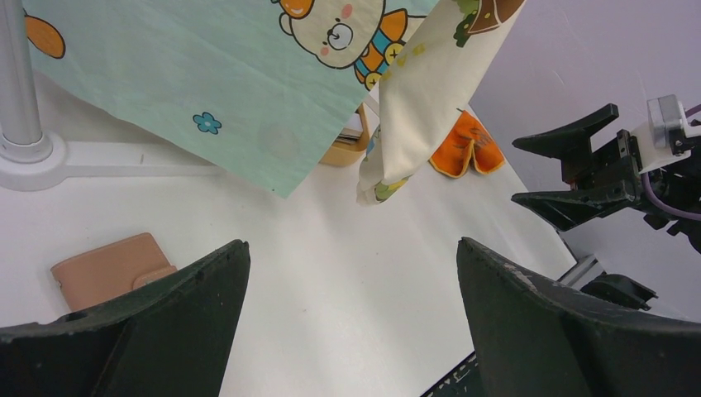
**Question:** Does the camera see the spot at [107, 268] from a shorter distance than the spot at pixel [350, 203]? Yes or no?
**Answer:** Yes

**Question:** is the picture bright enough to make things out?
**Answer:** yes, it's well lit

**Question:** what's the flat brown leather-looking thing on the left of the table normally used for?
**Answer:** it looks like a wallet, which is normally for carrying cards and cash.

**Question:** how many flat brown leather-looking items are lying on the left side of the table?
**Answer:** just one

